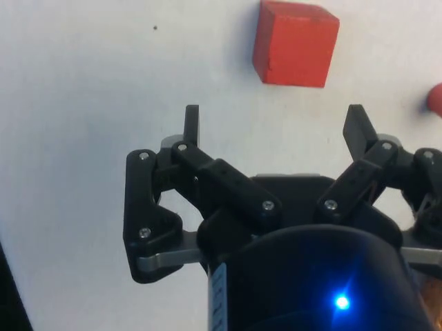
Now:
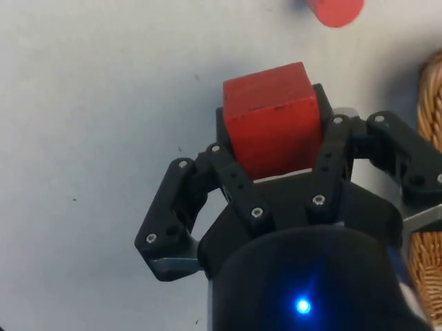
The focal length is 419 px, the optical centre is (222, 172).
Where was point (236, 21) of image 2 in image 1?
[378, 108]
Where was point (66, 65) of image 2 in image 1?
[237, 105]
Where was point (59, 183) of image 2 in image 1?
[173, 195]
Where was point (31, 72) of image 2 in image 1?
[206, 102]
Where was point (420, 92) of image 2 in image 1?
out of view
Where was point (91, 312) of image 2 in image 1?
[128, 317]
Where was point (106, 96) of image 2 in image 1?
[253, 136]
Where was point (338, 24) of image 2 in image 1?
out of view
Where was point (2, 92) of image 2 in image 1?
[172, 111]
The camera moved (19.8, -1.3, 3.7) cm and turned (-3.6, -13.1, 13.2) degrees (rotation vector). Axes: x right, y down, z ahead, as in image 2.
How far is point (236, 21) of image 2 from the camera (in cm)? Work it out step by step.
Same point in image 1: (378, 108)
Lens distortion: small
With the camera's turn undone = (378, 108) rotated by (3.6, 13.1, -13.2) degrees = (476, 21)
Shift in x = 476 − 236 = 240 px
Pixels from centre = 476 − 222 = 254 px
Depth = (focal length × move right − pixels from centre × move ahead) / shift = (419 × 19.8 − 254 × 3.7) / 240 = (8296.2 − 939.8) / 240 = 7356.4 / 240 = 30.7 cm
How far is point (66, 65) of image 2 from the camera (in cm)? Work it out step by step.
Same point in image 1: (237, 105)
Lens distortion: small
With the camera's turn undone = (237, 105) rotated by (3.6, 13.1, -13.2) degrees = (316, 62)
Shift in x = 316 − 66 = 250 px
Pixels from centre = 316 − 222 = 94 px
Depth = (focal length × move right − pixels from centre × move ahead) / shift = (419 × 19.8 − 94 × 3.7) / 250 = (8296.2 − 347.8) / 250 = 7948.4 / 250 = 31.8 cm
